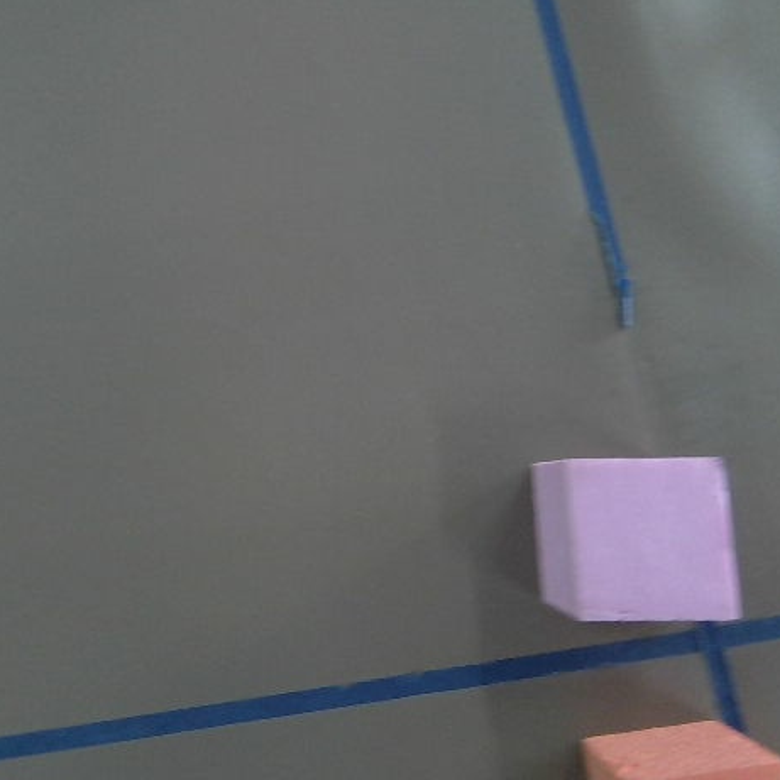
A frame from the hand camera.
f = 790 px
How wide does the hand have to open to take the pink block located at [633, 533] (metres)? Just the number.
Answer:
0.081
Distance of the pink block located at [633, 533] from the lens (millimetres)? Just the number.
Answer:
314
